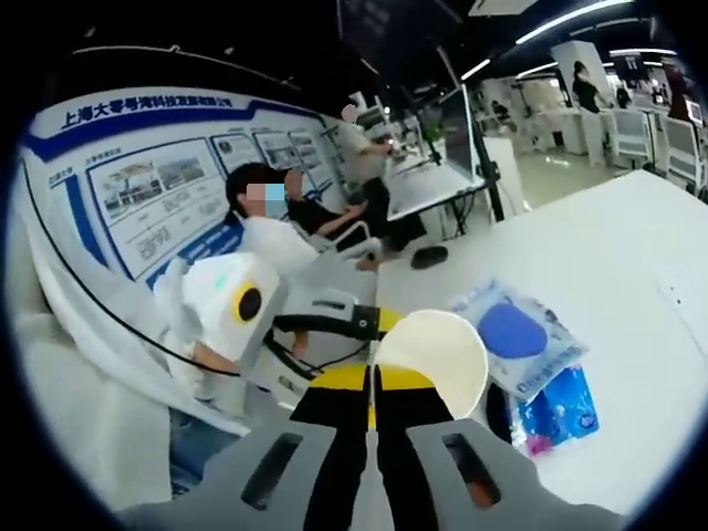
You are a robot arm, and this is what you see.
Give me the range from the camera to the spot at pixel (208,179).
Answer: About 1.63 m.
Give me the range from the camera to the spot at pixel (545,367).
Answer: About 0.17 m.
Give me the range from the camera to the spot at pixel (507,250).
Answer: About 0.48 m.
Give me the range from the camera to the spot at pixel (534,312).
Answer: About 0.25 m.
Give me the range from the camera to the spot at pixel (221,116).
Answer: About 1.93 m.
Give me the range from the camera to the spot at pixel (205,132).
Answer: About 1.66 m.
What's the depth of the spot at pixel (208,89) in this frame?
Answer: About 1.72 m.
Estimate the distance that separates the spot at pixel (534,312) and the spot at pixel (205,132).
Answer: About 2.67 m.
